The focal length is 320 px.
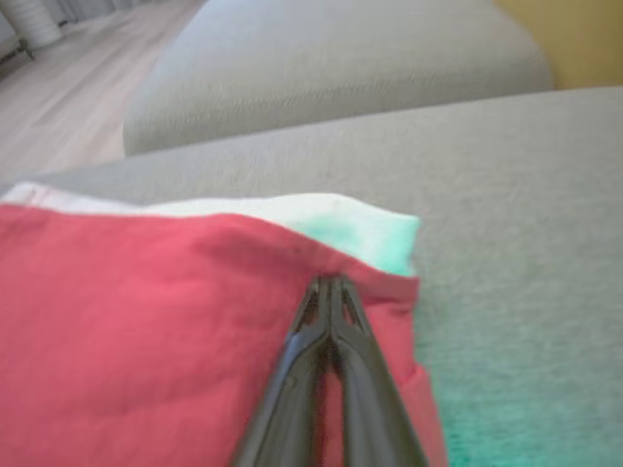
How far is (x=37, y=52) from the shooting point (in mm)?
2410

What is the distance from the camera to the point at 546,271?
0.380 feet

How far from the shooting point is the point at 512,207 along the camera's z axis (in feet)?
0.470

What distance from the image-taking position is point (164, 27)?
2178 millimetres

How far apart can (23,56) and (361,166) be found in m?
3.344

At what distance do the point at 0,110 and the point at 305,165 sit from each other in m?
2.227

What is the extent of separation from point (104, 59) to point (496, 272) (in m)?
2.426

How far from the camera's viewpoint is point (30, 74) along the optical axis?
202.5cm

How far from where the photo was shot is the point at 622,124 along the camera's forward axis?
0.610ft

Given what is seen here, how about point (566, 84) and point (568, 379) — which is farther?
point (566, 84)

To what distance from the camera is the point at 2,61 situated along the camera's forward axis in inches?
93.43

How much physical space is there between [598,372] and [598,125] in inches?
6.75

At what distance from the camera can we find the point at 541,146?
0.176m

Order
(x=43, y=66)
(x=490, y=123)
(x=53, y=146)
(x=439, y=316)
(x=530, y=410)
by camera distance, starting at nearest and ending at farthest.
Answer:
1. (x=530, y=410)
2. (x=439, y=316)
3. (x=490, y=123)
4. (x=53, y=146)
5. (x=43, y=66)

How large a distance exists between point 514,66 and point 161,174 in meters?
0.389

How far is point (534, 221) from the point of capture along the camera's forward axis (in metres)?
0.135

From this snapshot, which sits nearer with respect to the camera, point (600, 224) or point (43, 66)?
point (600, 224)

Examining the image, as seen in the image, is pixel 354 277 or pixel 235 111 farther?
pixel 235 111

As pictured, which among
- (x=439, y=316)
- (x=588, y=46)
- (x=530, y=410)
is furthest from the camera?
(x=588, y=46)

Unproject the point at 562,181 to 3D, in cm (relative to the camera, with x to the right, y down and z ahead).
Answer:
(12.3, -2.6, 15.1)

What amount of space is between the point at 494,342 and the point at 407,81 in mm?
336

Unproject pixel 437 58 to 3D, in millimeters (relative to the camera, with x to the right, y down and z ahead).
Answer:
(141, -195, 364)

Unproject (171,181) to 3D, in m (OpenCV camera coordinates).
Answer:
(-0.088, -0.032, 0.208)
